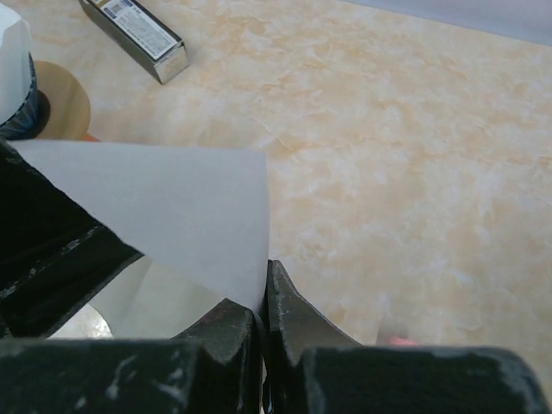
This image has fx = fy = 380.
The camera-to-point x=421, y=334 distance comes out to 38.5 cm.
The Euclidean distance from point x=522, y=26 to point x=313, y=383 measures 63.9 cm.
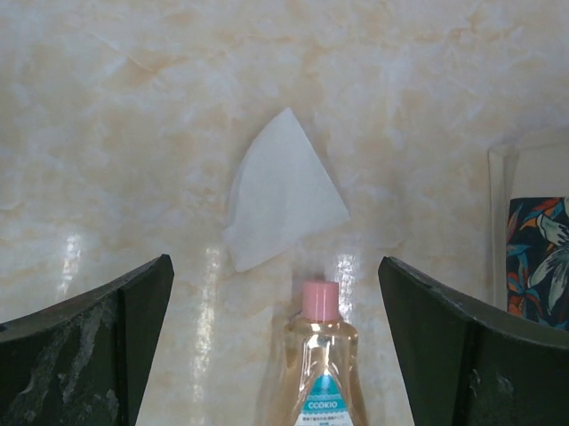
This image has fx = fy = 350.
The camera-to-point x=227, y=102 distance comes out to 32.8 cm.
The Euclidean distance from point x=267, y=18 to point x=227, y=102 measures 9.3 cm.
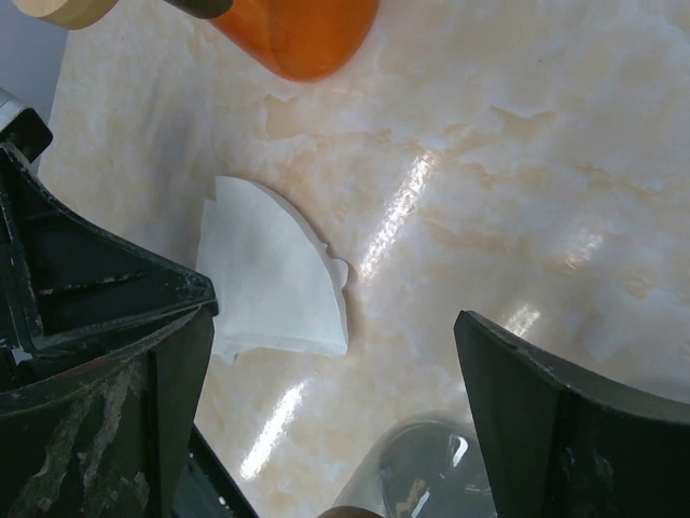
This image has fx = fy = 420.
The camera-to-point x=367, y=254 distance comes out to 23.9 cm.
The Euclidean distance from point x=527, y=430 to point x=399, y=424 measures 14.7 cm.
